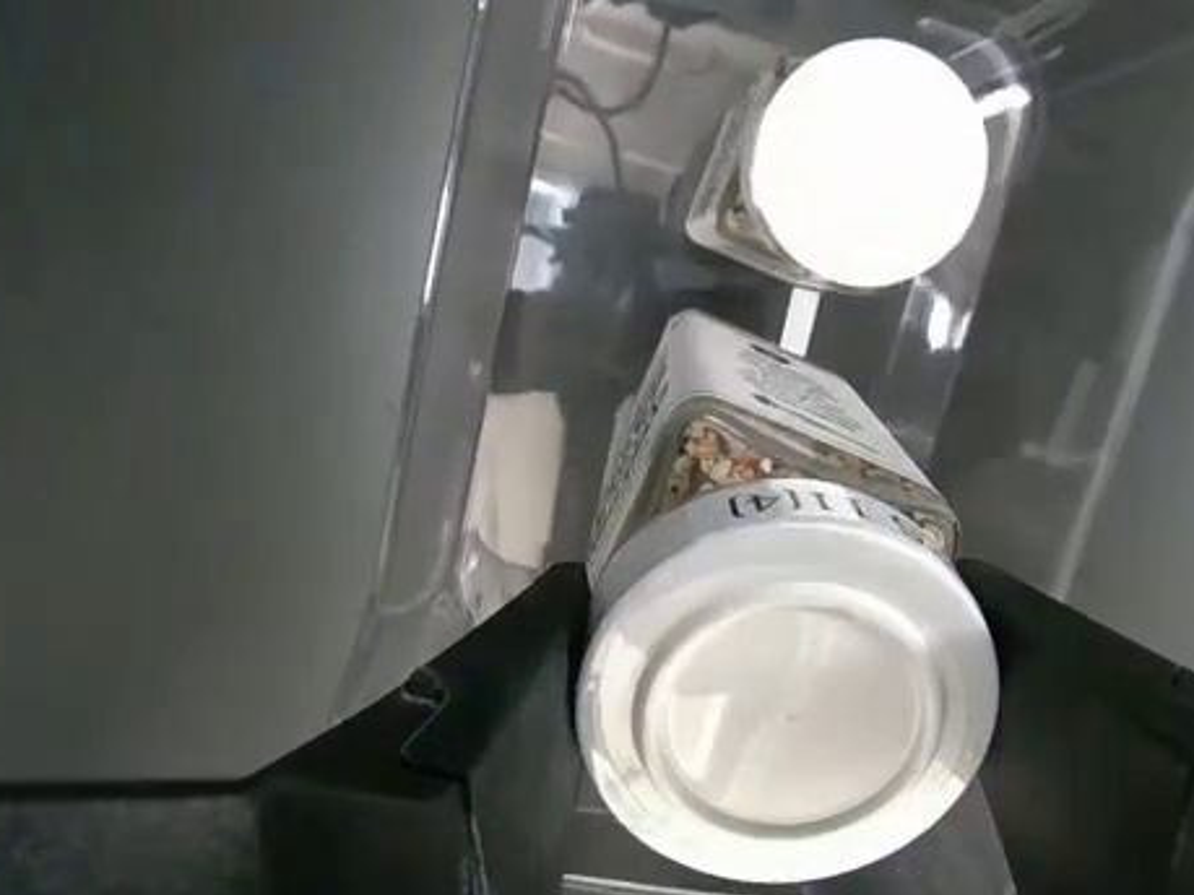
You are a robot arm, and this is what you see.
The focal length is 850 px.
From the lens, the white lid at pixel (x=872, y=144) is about 6 inches away.
